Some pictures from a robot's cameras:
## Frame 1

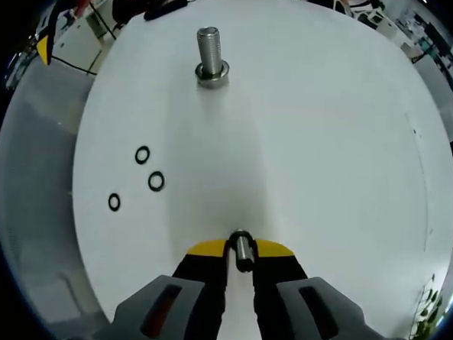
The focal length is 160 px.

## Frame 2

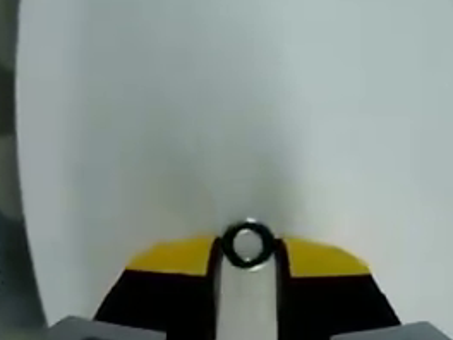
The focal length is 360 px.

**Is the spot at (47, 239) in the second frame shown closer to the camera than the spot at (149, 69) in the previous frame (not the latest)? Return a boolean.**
True

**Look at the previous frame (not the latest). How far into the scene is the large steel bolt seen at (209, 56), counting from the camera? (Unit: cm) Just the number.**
12.0

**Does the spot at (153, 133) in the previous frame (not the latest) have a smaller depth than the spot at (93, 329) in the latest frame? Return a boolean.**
False

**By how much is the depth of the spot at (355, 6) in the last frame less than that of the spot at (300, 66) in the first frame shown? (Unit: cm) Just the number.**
3.8

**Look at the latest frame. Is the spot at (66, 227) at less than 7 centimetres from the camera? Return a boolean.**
False

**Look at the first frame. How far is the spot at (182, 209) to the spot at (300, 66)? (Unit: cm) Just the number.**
21.8

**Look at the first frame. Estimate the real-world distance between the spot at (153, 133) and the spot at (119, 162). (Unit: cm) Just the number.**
4.9

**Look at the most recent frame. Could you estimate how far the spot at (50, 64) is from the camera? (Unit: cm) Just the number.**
13.5

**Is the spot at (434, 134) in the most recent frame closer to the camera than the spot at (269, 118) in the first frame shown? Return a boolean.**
True

